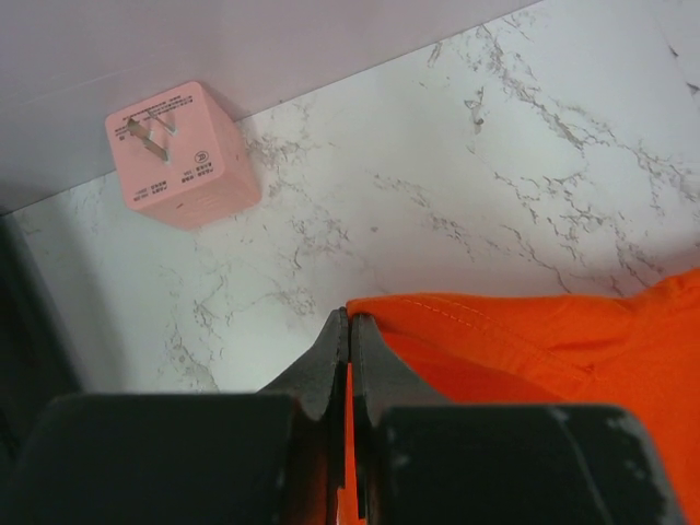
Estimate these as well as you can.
Query: Is the breadth of the pink plug adapter smaller than 100 mm? Answer yes or no.
Result: Yes
Query: What's the distance from my viewpoint to the pink plug adapter? Use a full sentence.
Result: The range from the camera to the pink plug adapter is 230 mm.
